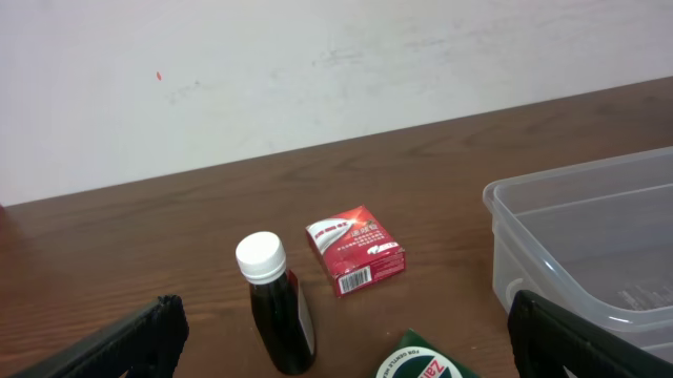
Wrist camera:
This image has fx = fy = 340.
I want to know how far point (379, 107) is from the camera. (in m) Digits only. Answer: 0.596
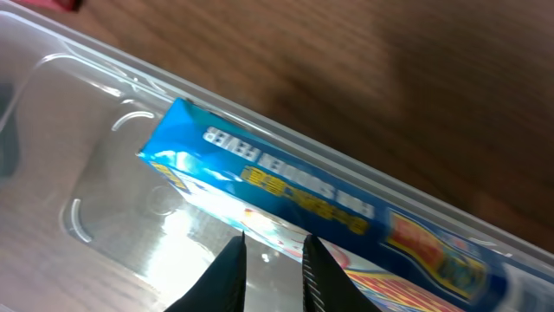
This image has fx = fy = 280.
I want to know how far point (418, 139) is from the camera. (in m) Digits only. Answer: 0.195
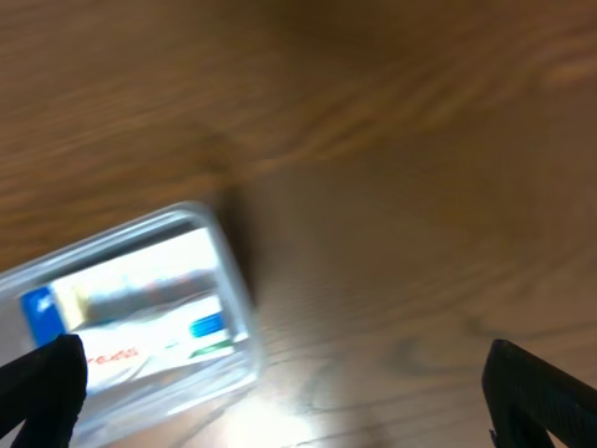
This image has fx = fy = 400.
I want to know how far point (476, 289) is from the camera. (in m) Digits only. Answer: 0.377
